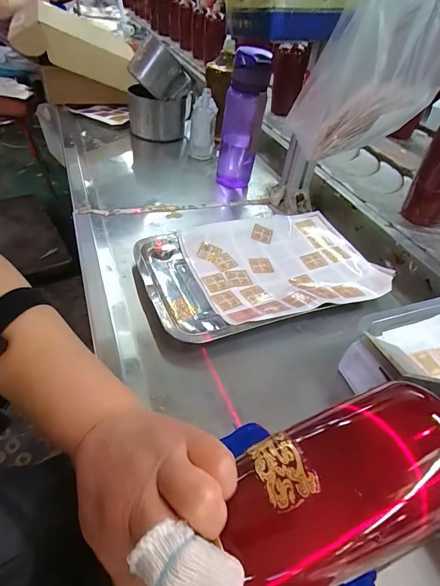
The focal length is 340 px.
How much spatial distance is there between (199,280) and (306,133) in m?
0.257

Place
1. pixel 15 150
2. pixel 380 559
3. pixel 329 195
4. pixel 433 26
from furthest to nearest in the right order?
pixel 15 150, pixel 329 195, pixel 433 26, pixel 380 559

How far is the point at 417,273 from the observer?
1.698 feet

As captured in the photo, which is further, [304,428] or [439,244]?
[439,244]

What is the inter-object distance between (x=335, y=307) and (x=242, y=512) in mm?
307

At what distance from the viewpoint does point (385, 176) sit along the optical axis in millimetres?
740

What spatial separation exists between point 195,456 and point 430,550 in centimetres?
23.2

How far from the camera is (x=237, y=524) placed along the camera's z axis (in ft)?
0.638

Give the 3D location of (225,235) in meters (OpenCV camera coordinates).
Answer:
(0.008, -0.091, 0.542)

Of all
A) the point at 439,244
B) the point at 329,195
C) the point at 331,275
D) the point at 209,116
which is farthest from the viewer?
the point at 209,116

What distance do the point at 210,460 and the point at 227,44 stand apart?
81.2cm

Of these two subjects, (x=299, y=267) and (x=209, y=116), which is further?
(x=209, y=116)

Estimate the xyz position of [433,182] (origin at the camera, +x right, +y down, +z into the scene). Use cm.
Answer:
(36.4, -18.9, 58.5)

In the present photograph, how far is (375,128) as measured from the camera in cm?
44.3

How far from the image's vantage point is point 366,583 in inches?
9.48

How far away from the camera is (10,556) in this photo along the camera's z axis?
0.273 metres

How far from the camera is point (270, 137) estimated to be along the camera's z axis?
871 mm

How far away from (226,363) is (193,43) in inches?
52.60

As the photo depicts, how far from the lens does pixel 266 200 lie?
68.4 cm

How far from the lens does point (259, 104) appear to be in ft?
1.963

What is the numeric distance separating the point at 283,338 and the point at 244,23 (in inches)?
16.05

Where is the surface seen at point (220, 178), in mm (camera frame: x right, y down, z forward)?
(1, -235, 702)

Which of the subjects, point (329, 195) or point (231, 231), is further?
point (329, 195)
